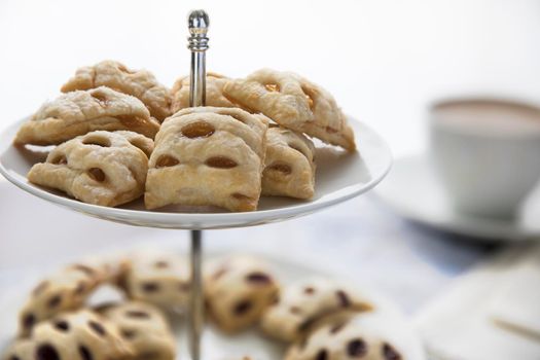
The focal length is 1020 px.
what depth is the spot at 130,88 at
Report lengths in mm. Roughly is fine.
525 mm from the camera.
how far is it the stack of pastries @ 181,138 to the pastry with berry filling @ 293,105
Report lengths in mm. Roughly is fine.
Around 61 mm, point to point.
What's the distance to the chrome finial knob from the camera position? Report lengths in mm. Roughly is fine.
About 504 mm.
The stack of pastries @ 181,138 is how far from the camera? Report lengths in mm. Roughly is fine.
That's 469 mm.
Tell me how far into the scene the pastry with berry filling @ 293,105 sits, measured from the camera. Report lengths in mm. Roughly is fine.
Roughly 496 mm from the viewpoint.
How far off is the spot at 334,175 from whoever took this picture? Report lengths in mm. Roughly is fine.
513 mm, roughly.
What distance is the spot at 289,172 from the camera at? Report lengths in mm. Roughly is fine.
Maybe 480 mm.
